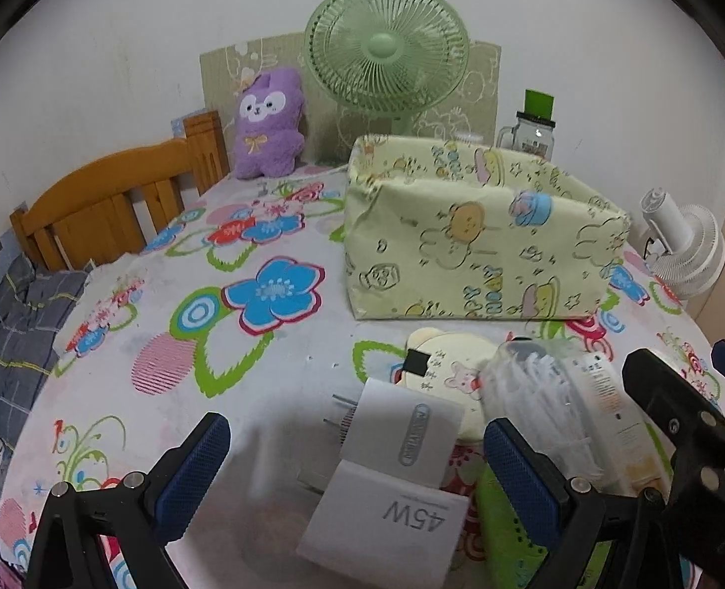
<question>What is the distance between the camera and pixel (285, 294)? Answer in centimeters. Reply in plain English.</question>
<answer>Pixel (285, 294) sits 23.5 cm from the camera.</answer>
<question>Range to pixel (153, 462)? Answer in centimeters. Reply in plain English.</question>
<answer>The distance between the camera and pixel (153, 462) comes out to 12.3 cm.</answer>
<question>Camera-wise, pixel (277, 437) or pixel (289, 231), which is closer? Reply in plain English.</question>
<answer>In the depth comparison of pixel (277, 437) and pixel (289, 231), the closer one is pixel (277, 437).</answer>
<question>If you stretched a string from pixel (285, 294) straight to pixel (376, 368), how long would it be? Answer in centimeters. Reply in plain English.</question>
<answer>The straight-line distance between pixel (285, 294) and pixel (376, 368) is 9.9 cm.</answer>
